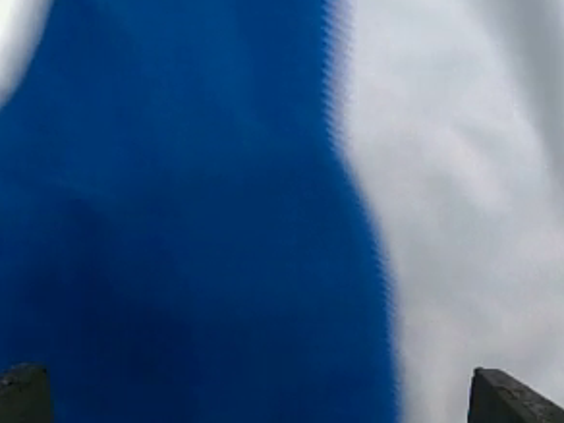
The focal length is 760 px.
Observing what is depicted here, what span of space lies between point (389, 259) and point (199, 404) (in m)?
0.089

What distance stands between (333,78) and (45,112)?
0.312 feet

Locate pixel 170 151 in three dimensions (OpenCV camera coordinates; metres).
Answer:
(-0.036, -0.019, 0.252)

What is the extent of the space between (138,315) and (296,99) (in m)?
0.092

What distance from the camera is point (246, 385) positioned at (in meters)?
0.278

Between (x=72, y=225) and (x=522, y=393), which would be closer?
(x=522, y=393)

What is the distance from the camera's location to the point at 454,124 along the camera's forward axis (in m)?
0.276

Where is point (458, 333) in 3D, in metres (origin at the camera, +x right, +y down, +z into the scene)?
(0.072, 0.049, 0.304)

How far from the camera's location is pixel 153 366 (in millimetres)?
270

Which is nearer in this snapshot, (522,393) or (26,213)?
(522,393)

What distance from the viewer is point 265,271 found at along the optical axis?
261mm

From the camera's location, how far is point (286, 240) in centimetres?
26.0

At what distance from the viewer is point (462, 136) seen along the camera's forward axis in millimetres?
278

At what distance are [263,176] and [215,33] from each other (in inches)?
1.88

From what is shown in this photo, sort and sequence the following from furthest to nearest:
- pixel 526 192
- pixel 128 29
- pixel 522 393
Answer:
pixel 526 192
pixel 128 29
pixel 522 393

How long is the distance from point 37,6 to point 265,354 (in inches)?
5.46

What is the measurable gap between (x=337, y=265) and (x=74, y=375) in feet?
0.335

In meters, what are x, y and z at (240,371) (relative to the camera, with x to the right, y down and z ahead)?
(-0.015, 0.059, 0.275)

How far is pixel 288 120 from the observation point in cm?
25.6

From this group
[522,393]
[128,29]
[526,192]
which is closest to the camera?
[522,393]

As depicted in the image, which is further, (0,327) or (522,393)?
(0,327)

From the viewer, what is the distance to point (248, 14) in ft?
0.822

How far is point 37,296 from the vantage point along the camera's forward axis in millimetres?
261
